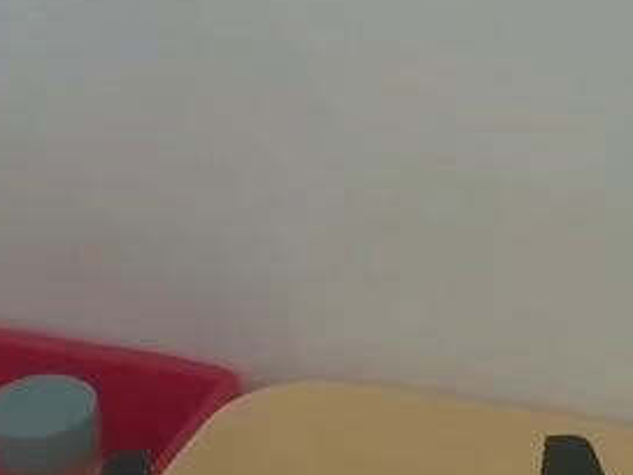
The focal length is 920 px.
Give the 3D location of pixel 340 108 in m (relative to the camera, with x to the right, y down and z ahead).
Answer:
(0.010, -0.055, 0.396)

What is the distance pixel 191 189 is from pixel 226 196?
0.02m

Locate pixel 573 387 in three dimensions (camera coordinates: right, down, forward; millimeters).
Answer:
(114, 67, 404)

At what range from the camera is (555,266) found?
1.275ft

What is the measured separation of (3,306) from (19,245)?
41 millimetres

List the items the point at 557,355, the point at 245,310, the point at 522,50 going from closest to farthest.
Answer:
the point at 522,50 → the point at 557,355 → the point at 245,310

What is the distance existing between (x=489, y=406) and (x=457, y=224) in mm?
82

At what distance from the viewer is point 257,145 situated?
1.365ft

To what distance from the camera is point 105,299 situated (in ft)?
1.55

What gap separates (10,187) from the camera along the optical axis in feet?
1.53

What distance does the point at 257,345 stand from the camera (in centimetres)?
45.3

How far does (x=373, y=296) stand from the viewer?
0.42m

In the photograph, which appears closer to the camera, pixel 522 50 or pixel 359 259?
pixel 522 50

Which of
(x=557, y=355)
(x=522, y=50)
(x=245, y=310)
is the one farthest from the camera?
(x=245, y=310)

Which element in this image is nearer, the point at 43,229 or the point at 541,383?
the point at 541,383

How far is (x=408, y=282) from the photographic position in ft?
1.37

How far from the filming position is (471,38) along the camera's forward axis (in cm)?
36.4

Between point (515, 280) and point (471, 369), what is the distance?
0.05m

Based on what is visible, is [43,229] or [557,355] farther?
[43,229]

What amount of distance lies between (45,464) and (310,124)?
184 mm

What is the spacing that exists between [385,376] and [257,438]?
0.07m

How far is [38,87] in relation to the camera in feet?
1.45

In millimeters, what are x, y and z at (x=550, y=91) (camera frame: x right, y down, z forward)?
(91, -56, 361)
